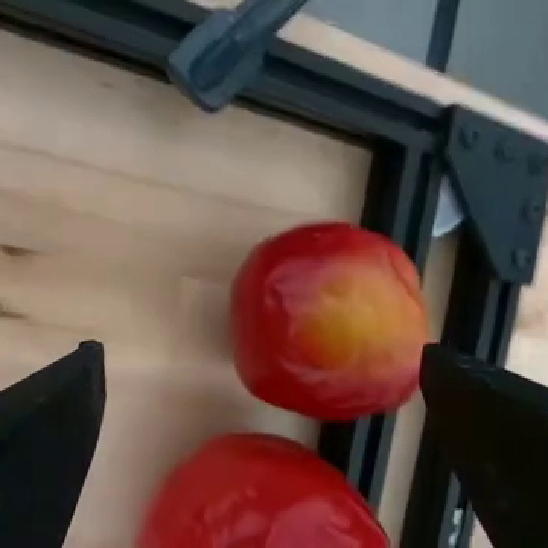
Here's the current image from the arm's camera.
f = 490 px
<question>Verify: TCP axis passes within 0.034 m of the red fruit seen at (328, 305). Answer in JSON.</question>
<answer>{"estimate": true}</answer>
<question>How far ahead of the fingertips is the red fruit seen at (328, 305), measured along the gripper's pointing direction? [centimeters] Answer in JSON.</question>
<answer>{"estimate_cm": 3.2}</answer>
